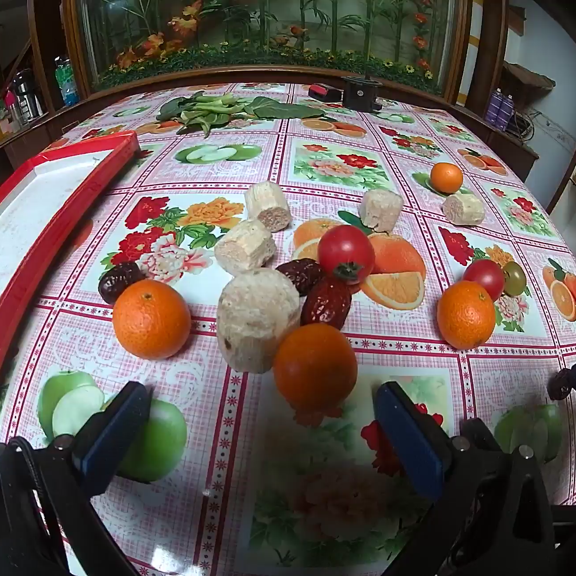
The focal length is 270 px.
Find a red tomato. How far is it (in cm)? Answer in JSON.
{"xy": [347, 252], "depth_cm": 12.5}
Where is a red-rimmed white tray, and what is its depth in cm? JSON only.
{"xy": [56, 247], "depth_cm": 15.2}
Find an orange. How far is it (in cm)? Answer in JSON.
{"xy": [316, 365], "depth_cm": 9.2}
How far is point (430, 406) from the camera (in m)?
0.106
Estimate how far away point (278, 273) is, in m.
0.117
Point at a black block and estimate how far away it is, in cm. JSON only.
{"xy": [361, 92], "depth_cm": 32.6}
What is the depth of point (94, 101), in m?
0.863
